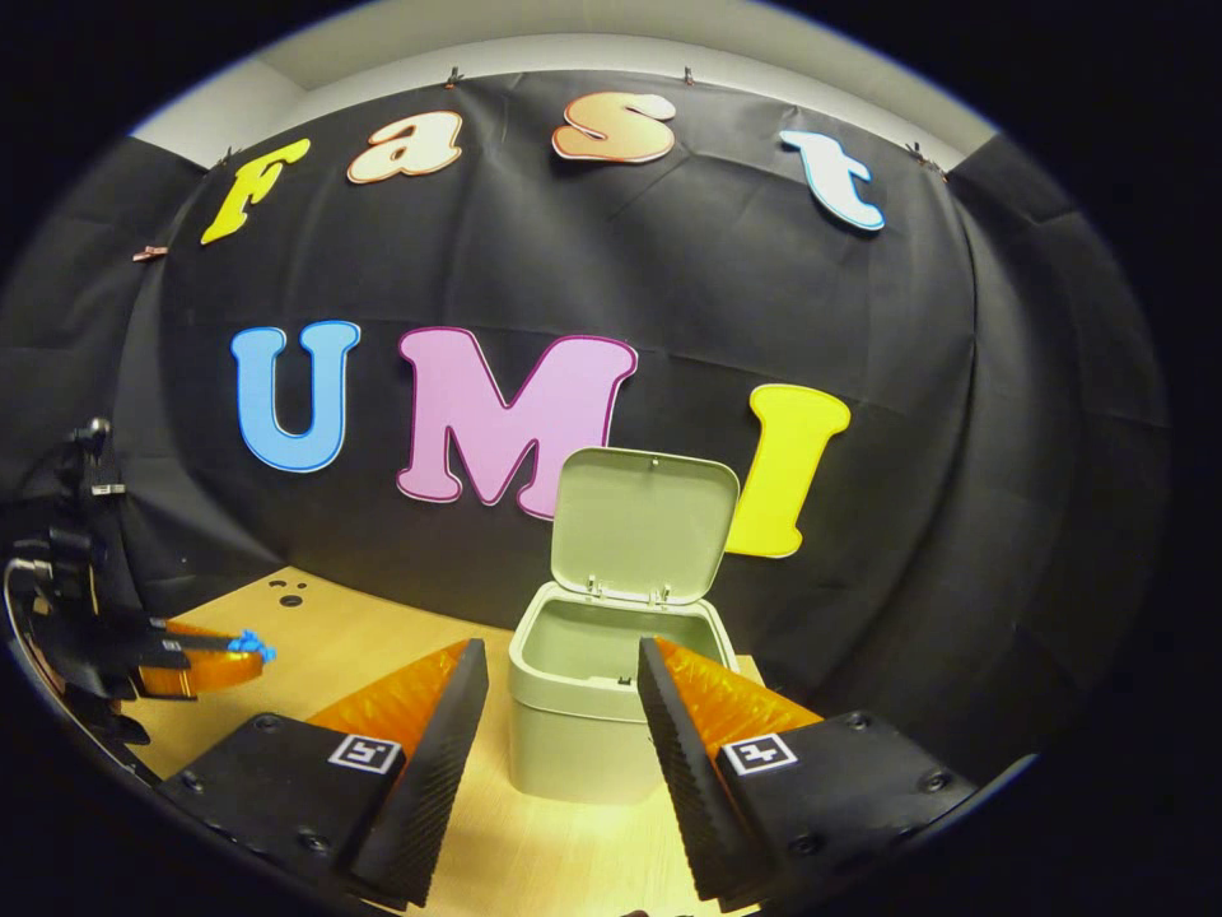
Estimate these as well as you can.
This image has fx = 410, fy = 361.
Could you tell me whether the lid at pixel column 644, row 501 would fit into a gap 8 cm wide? no
